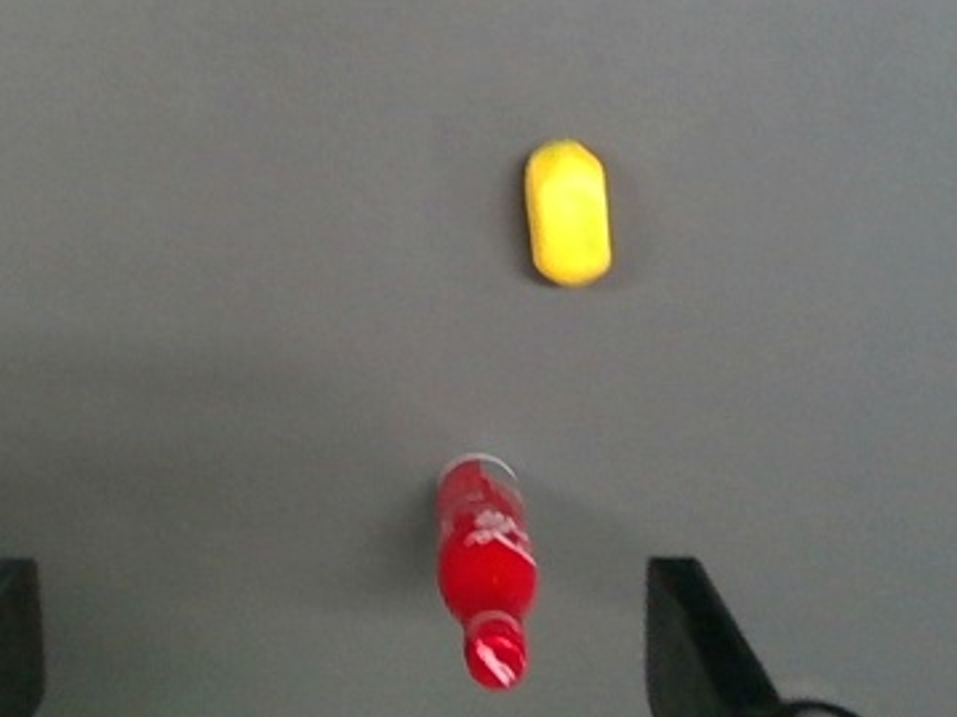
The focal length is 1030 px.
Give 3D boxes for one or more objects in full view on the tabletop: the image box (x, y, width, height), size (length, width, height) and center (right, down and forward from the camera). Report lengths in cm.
red bottle: [437, 456, 99, 234]; [4.6, 3.9, 18.9]; [0.1, 10.1, 57.1] cm

